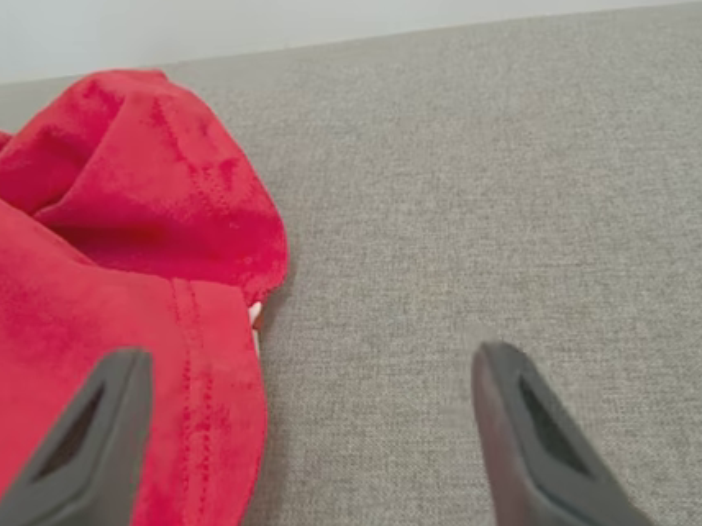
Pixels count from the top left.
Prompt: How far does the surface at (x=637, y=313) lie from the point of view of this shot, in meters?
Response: 0.22 m.

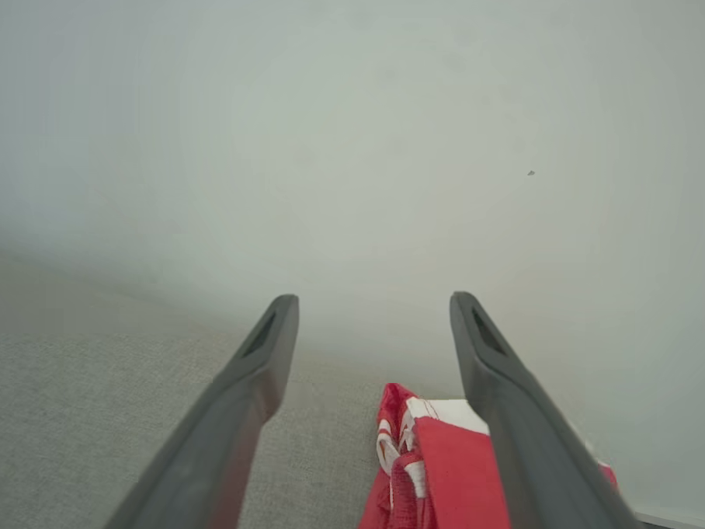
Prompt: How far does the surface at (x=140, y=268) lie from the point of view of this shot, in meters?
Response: 0.52 m.

